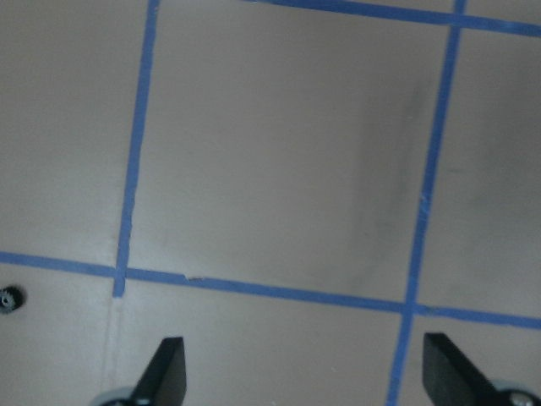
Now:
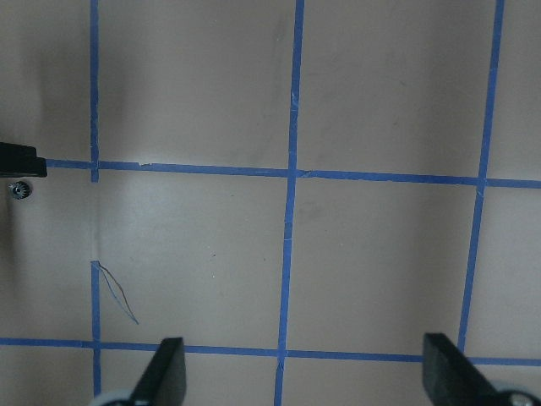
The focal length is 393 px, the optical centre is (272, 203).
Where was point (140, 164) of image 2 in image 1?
[188, 278]
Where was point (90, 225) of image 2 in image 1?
[105, 358]
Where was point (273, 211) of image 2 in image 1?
[376, 360]
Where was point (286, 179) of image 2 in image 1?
[399, 316]
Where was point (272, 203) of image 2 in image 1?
[376, 349]
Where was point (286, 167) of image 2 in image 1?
[401, 298]
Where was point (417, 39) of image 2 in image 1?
out of view
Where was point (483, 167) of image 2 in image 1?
out of view
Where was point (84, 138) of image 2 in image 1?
[109, 233]
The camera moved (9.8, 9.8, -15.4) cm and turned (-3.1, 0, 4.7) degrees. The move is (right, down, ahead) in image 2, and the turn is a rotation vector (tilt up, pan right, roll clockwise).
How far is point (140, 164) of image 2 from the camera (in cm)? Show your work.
In image 1: (188, 278)
Lens distortion: small
Corrected for the turn = (188, 278) rotated by (3.1, 0, -4.7) degrees = (194, 263)
Parallax in y = 263 - 164 = 99 px
Pixels from centre = 263 - 203 = 60 px
Depth = (focal length × move down - pixels from centre × move ahead) / parallax = (393 × 9.8 - 60 × (-15.4)) / 99 = (3851.4 - (-924)) / 99 = 4775.4 / 99 = 48.2 cm
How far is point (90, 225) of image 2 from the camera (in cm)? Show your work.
In image 1: (105, 358)
Lens distortion: small
Corrected for the turn = (105, 358) rotated by (3.1, 0, -4.7) degrees = (121, 347)
Parallax in y = 347 - 225 = 122 px
Pixels from centre = 347 - 203 = 144 px
Depth = (focal length × move down - pixels from centre × move ahead) / parallax = (393 × 9.8 - 144 × (-15.4)) / 122 = (3851.4 - (-2217.6)) / 122 = 6069 / 122 = 49.7 cm
